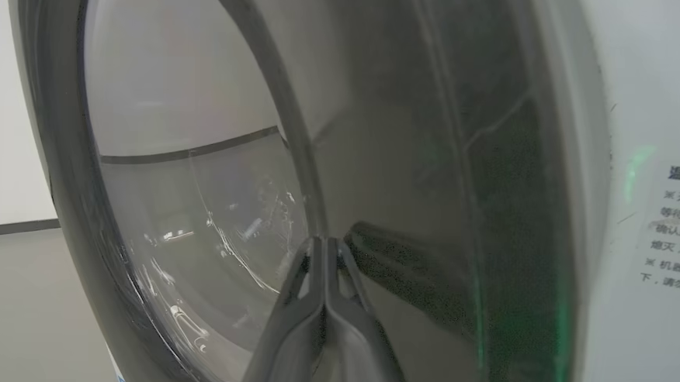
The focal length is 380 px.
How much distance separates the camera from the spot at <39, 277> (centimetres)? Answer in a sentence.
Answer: The spot at <39, 277> has a depth from the camera of 95.2 cm.
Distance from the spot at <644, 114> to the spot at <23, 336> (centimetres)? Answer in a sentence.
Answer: distance from the spot at <23, 336> to the spot at <644, 114> is roughly 102.4 cm
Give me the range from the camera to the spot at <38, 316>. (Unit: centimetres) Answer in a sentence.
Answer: The spot at <38, 316> appears at a camera distance of 78.7 cm.
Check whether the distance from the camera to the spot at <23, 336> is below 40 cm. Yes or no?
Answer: No
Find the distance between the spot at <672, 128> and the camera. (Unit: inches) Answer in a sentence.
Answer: The spot at <672, 128> sits 4.8 in from the camera.
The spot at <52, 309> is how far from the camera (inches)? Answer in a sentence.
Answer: The camera sees the spot at <52, 309> at a depth of 32.1 in.
